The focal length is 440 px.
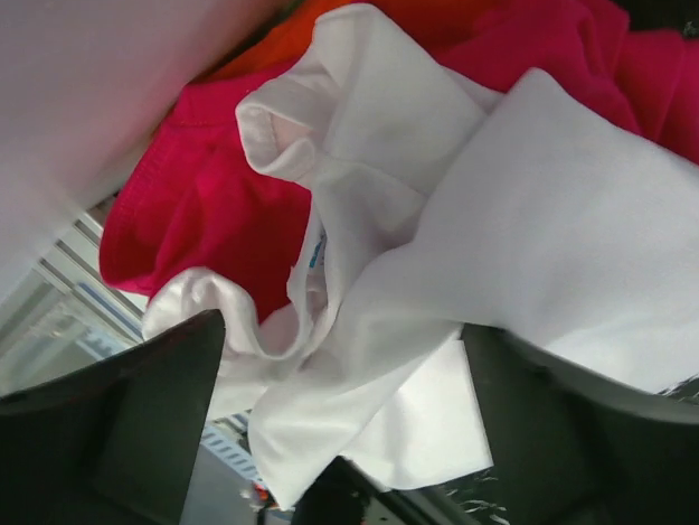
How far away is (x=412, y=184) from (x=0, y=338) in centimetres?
43.4

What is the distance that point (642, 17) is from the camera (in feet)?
0.58

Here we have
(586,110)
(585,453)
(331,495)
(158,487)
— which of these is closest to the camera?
(585,453)

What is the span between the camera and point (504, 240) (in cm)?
12.5

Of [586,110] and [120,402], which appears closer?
[120,402]

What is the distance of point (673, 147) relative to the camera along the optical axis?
14.9 cm

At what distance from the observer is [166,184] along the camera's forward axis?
0.23m

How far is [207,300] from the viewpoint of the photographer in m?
0.16

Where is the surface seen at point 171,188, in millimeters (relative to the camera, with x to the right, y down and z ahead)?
(-94, -39, 230)

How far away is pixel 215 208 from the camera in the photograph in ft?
0.68

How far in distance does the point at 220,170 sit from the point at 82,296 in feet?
0.70

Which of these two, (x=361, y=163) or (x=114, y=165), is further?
(x=114, y=165)

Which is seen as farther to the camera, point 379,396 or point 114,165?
point 114,165

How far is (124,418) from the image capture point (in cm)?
8.6

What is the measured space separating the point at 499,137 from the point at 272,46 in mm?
122

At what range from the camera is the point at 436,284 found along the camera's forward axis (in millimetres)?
124

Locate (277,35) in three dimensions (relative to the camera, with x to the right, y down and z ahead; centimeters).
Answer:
(-3.2, -10.1, 19.4)

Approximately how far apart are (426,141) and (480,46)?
35mm

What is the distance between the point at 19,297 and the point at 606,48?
0.43 m

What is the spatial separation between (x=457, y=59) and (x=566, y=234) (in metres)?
0.06

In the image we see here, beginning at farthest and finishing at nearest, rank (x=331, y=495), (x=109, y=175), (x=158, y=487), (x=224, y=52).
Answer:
(x=331, y=495)
(x=109, y=175)
(x=224, y=52)
(x=158, y=487)

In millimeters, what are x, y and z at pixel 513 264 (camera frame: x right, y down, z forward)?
(48, 1, 126)

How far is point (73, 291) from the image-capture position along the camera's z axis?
0.34 meters
